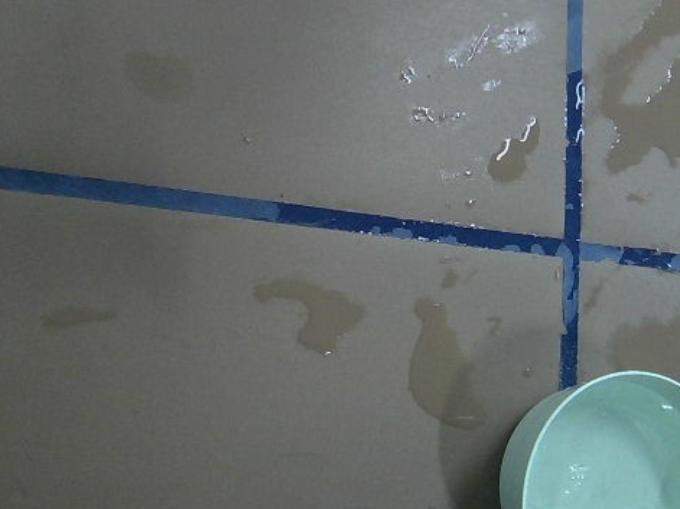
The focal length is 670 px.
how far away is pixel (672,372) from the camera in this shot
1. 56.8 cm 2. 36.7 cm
2
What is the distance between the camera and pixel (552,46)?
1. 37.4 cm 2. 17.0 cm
1
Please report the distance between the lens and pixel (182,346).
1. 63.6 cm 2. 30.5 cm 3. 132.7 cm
2
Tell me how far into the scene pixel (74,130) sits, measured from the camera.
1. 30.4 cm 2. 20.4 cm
1
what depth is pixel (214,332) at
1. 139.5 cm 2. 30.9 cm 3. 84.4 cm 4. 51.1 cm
2
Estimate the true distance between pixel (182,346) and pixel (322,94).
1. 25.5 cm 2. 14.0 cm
2
